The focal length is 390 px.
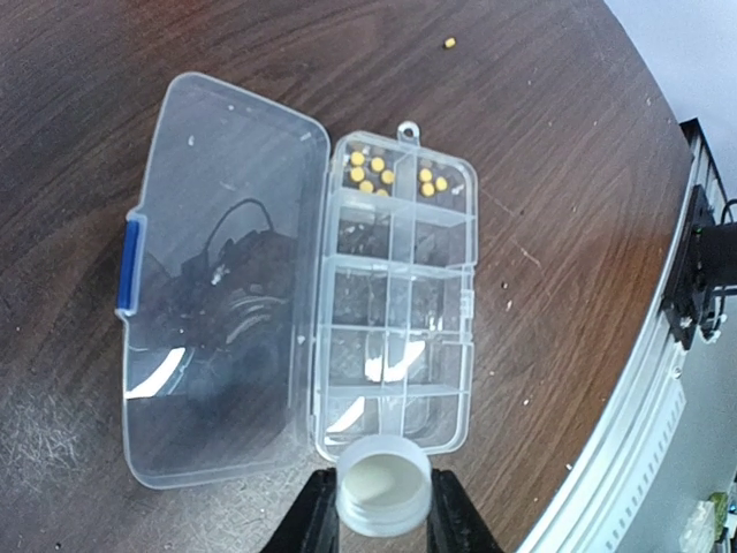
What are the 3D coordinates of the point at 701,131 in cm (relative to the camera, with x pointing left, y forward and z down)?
(-44.0, 37.3, -21.2)

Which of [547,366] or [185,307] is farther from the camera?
[547,366]

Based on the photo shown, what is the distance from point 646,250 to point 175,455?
343mm

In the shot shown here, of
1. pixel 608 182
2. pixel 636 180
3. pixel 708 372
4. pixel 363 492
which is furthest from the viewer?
pixel 708 372

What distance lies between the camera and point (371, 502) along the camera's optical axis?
0.085m

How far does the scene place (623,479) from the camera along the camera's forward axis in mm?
238

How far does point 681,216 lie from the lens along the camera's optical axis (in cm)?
31.0

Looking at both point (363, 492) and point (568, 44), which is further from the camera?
point (568, 44)

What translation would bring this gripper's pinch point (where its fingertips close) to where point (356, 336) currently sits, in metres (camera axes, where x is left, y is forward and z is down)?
(0.009, 0.051, -0.035)

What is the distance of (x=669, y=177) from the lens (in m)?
0.306

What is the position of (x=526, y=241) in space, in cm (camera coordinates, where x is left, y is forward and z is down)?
(-8.2, 20.3, -2.6)

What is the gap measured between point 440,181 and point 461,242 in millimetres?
27

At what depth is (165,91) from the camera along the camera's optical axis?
0.424 feet

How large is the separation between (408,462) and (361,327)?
0.065m

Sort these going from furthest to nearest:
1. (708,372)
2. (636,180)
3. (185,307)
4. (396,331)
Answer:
1. (708,372)
2. (636,180)
3. (396,331)
4. (185,307)

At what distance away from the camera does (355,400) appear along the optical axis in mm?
142

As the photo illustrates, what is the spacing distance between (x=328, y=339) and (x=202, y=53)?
134 mm

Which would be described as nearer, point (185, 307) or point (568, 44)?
point (185, 307)

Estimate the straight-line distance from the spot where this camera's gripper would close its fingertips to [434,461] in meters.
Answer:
0.085

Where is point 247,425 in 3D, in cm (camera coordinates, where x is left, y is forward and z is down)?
(5.0, 13.6, 5.3)

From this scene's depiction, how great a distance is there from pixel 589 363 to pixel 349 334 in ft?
0.554

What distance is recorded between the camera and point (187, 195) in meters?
0.122

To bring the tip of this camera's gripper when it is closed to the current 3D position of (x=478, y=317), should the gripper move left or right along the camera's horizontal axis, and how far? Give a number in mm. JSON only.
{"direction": "right", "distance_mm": 47}

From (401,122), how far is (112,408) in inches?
6.87

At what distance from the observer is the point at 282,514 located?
0.138 m

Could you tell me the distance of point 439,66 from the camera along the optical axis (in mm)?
187

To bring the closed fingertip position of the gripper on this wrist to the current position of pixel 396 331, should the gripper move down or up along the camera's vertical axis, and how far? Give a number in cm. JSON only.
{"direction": "up", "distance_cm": 3.6}
